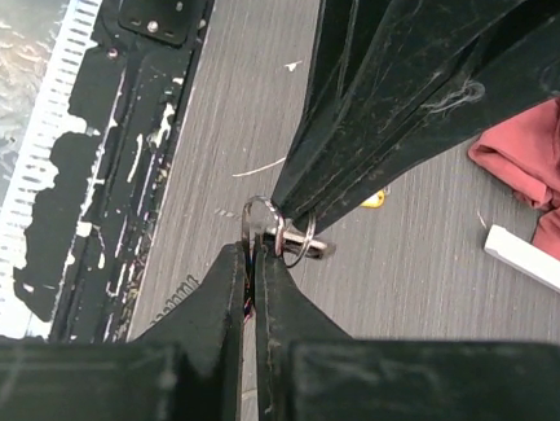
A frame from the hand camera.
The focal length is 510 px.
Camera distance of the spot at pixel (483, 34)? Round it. 0.09 metres
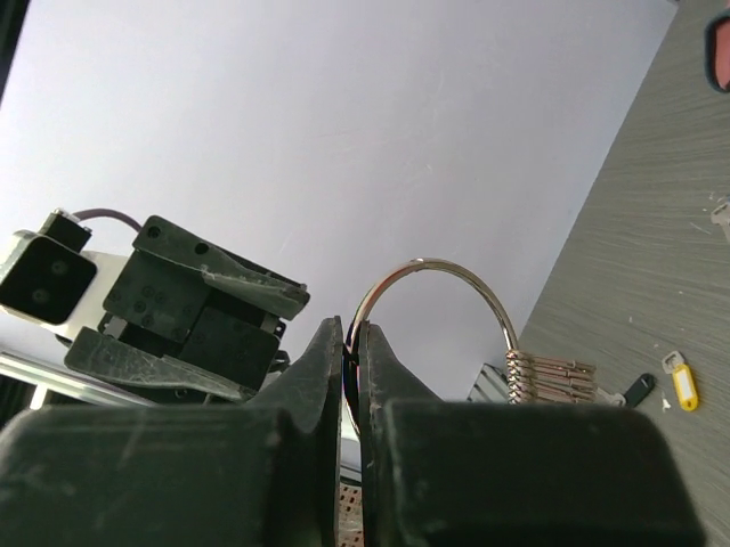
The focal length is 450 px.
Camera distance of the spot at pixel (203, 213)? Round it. 0.76 metres
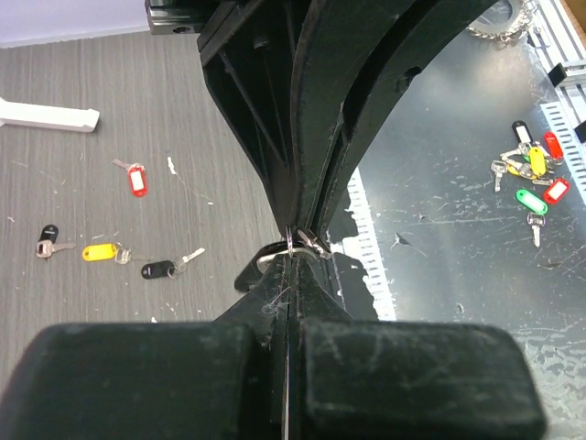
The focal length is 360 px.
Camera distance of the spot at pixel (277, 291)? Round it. 0.10 metres
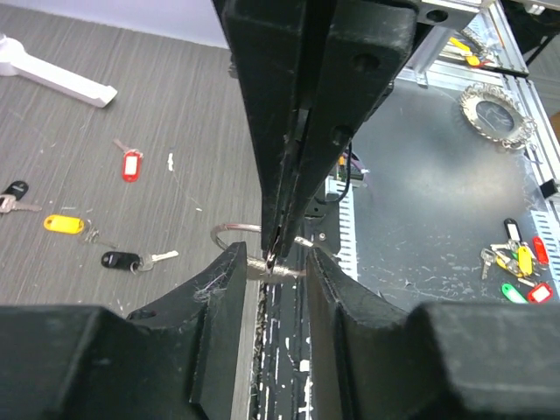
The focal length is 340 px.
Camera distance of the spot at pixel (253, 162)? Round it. 0.55 metres
